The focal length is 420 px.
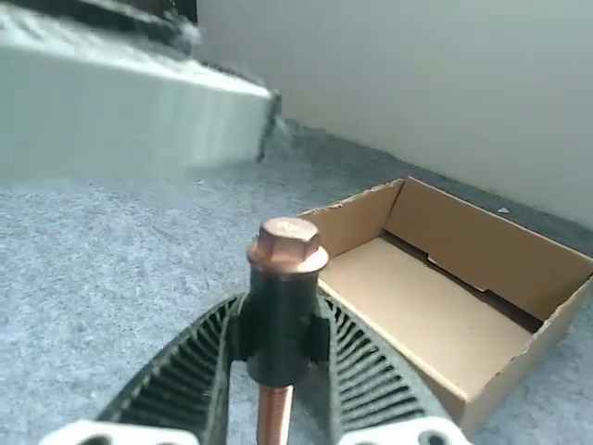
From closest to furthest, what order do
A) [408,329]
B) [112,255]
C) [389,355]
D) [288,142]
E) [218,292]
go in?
[389,355], [408,329], [218,292], [112,255], [288,142]

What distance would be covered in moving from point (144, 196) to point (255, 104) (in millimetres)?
322

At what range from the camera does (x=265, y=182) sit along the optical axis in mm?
440

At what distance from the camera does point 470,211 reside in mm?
306

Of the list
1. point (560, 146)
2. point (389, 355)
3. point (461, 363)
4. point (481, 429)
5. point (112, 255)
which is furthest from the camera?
point (560, 146)

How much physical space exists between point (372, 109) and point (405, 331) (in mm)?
327

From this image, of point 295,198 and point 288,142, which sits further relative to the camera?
point 288,142

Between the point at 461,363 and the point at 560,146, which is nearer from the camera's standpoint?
the point at 461,363

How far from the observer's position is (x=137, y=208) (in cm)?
38.1

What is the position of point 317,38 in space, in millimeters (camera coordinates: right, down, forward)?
(13, -236, 537)

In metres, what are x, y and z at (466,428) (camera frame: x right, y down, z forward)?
(0.074, 0.095, 0.194)

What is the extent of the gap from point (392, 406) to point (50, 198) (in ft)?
1.307

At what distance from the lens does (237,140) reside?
0.360ft

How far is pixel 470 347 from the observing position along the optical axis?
26.2cm

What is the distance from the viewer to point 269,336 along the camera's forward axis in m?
0.109

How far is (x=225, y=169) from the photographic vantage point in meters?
0.461

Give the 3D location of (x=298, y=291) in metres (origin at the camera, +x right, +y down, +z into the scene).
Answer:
(-0.002, 0.017, 0.103)

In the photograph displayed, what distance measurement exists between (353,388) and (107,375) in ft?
0.638

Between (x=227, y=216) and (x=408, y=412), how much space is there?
0.314 meters

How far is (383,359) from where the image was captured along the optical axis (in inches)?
3.69

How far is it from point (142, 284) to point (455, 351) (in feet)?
0.702

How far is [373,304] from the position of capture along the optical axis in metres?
0.289

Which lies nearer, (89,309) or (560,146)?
(89,309)
